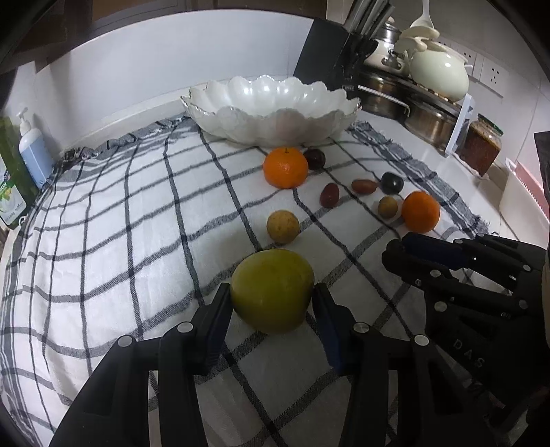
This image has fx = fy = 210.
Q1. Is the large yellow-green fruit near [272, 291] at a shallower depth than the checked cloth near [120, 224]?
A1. Yes

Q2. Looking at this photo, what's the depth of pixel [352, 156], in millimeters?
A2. Around 275 millimeters

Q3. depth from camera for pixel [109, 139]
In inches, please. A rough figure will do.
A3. Around 11 inches

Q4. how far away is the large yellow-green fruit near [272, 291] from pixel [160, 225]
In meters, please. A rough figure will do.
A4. Around 0.14 meters

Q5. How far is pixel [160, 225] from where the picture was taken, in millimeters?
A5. Around 180 millimeters

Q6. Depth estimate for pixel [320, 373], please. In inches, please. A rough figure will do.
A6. Around 4 inches

